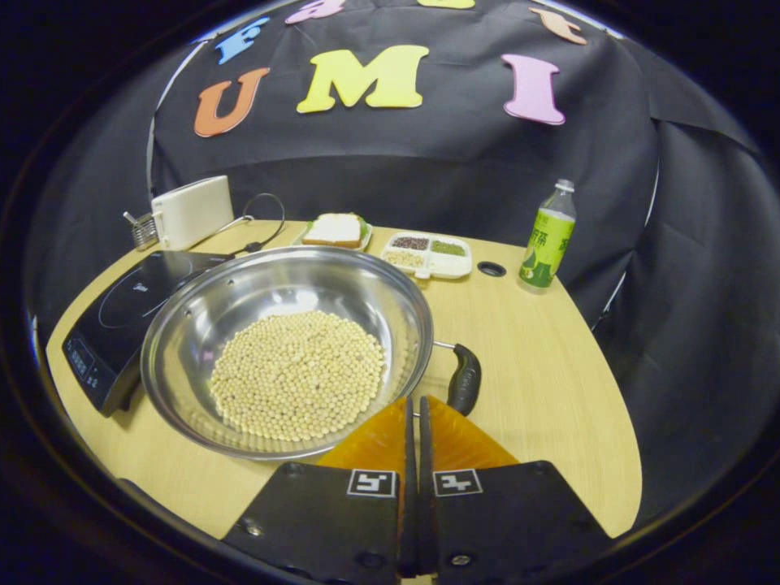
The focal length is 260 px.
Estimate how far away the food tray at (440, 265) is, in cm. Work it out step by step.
True span ≈ 16.5 cm
Edges: (383, 249), (471, 263)
Apparent span = √((471 - 383)² + (263 - 249)²) = 89 px
Distance = focal length × true span / apparent span = 260 × 16.5 / 89 = 48.2 cm
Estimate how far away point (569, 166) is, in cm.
54.1
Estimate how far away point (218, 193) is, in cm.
50.3
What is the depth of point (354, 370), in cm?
23.4
